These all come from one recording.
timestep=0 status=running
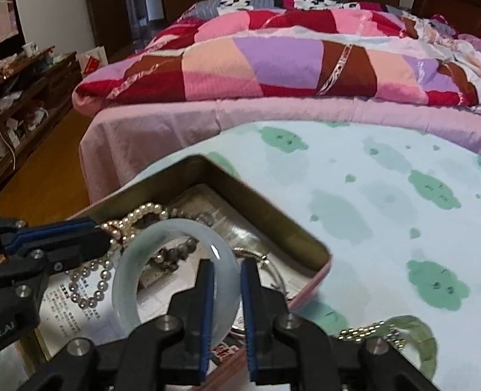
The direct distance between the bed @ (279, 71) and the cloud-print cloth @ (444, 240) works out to 62.9 cm.
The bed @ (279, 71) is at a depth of 71.9 cm.
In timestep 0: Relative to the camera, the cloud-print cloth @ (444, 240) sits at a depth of 22.1 cm.
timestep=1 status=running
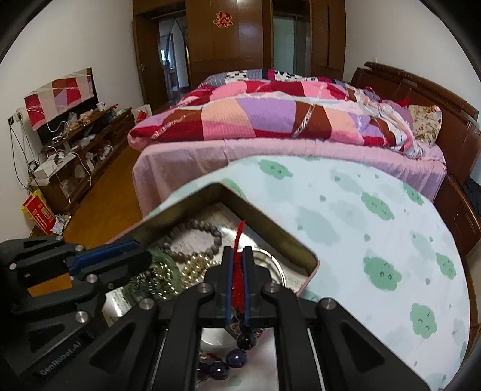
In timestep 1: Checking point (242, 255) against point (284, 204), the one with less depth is point (242, 255).
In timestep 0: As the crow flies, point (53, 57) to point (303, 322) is 231.8 cm.
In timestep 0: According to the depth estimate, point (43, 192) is 118.8 cm from the camera.
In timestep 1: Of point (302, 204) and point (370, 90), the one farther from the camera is point (370, 90).
